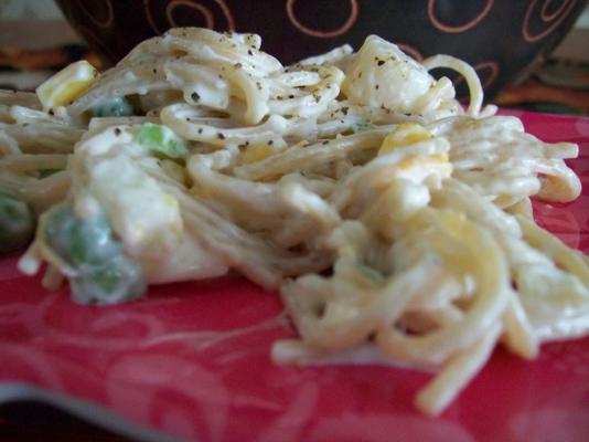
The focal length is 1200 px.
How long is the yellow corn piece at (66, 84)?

11 mm

